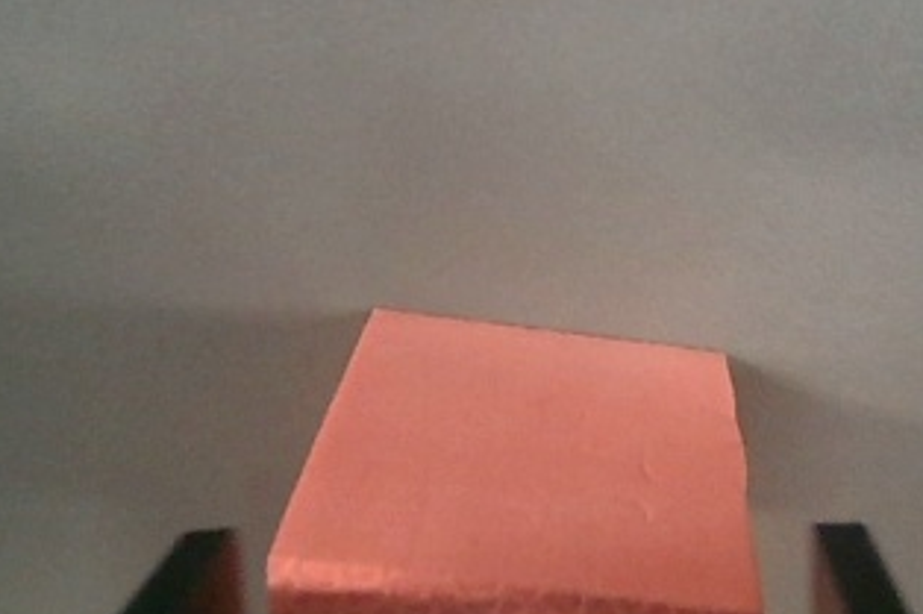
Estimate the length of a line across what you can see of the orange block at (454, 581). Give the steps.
Actual size ≈ 5.6 cm
Edges: (268, 573), (758, 596)
Size in the image = √((758 - 268)² + (596 - 573)²) = 491 px
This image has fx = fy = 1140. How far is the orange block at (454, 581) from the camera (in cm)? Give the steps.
Distance = focal length × actual size / size in the image = 1140 × 5.6 / 491 = 13.0 cm
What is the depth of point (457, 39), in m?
0.173
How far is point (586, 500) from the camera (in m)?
0.145
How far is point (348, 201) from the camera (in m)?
0.181
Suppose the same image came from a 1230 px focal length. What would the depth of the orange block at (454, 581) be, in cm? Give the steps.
Distance = focal length × actual size / size in the image = 1230 × 5.6 / 491 = 14.0 cm
